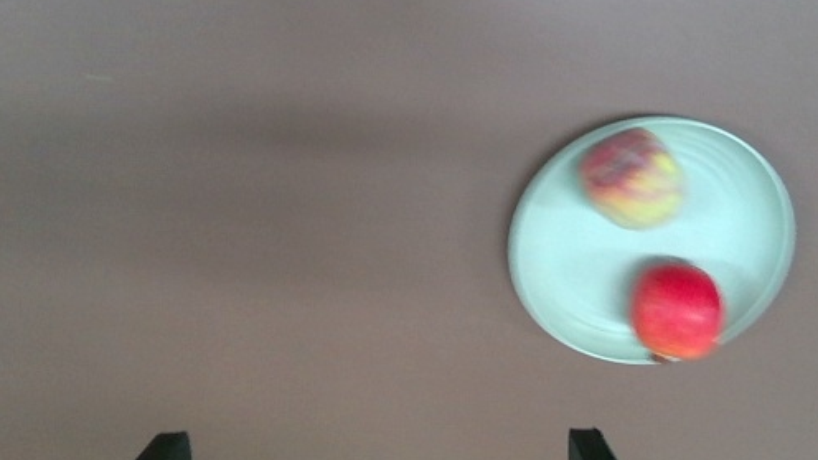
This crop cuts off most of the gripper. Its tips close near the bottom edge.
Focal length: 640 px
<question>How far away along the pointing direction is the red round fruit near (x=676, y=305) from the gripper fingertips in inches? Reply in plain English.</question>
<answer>The remaining forward travel before the fingers are even with the red round fruit near (x=676, y=305) is 12.9 in.</answer>
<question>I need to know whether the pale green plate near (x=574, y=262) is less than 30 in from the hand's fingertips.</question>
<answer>Yes</answer>
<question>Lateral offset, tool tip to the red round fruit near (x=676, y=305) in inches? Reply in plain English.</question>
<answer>Relative to the jaws, the side-to-side position of the red round fruit near (x=676, y=305) is 8.4 in to the right.</answer>
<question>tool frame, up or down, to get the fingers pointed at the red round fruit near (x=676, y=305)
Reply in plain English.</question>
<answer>In the tool frame, pointing straight at the red round fruit near (x=676, y=305) requires the gripper to move down.</answer>
